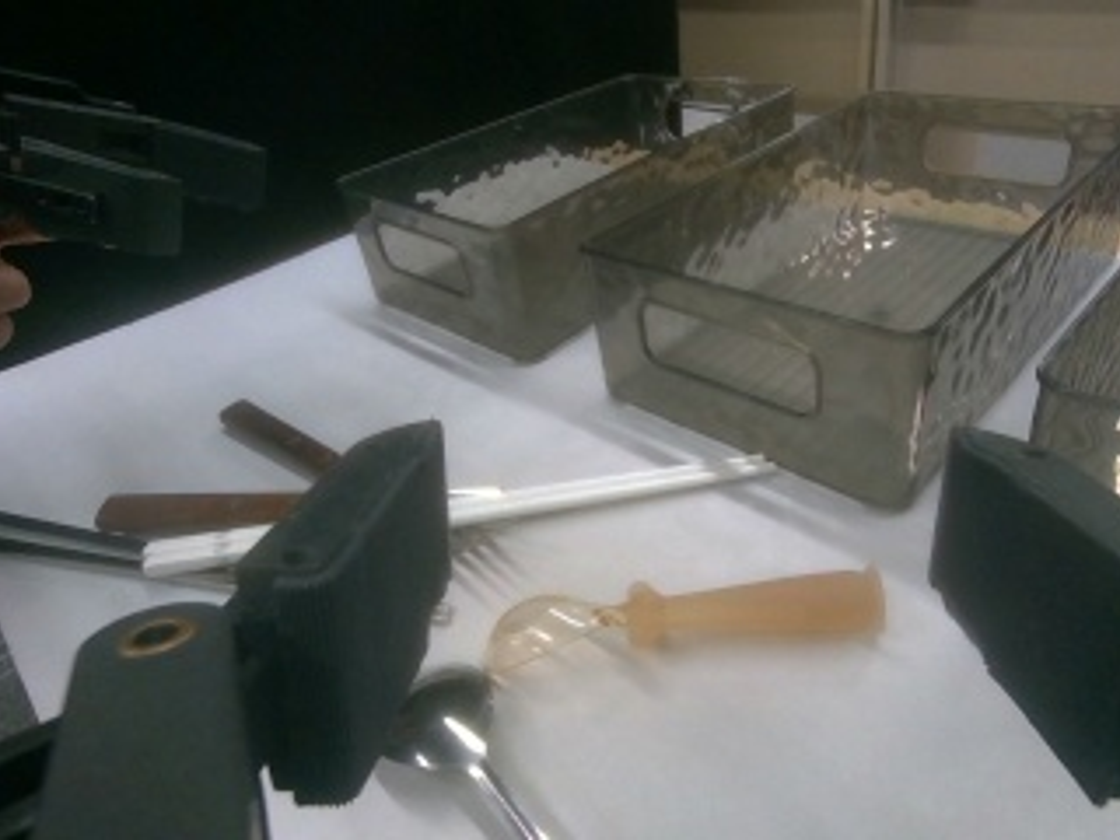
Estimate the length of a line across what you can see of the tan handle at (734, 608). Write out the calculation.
True size ≈ 7.8 cm
Opposite edges: (628, 616), (883, 599)
Size in pixels = sqrt((883 - 628)^2 + (616 - 599)^2) = 256 px
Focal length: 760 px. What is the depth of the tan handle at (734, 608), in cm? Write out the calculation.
Depth = focal length * true size / size in pixels = 760 * 7.8 / 256 = 23.2 cm
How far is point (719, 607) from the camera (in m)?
0.238
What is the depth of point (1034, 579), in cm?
7.2
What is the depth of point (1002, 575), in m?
0.077
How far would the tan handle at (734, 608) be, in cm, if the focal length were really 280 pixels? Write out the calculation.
Depth = focal length * true size / size in pixels = 280 * 7.8 / 256 = 8.5 cm
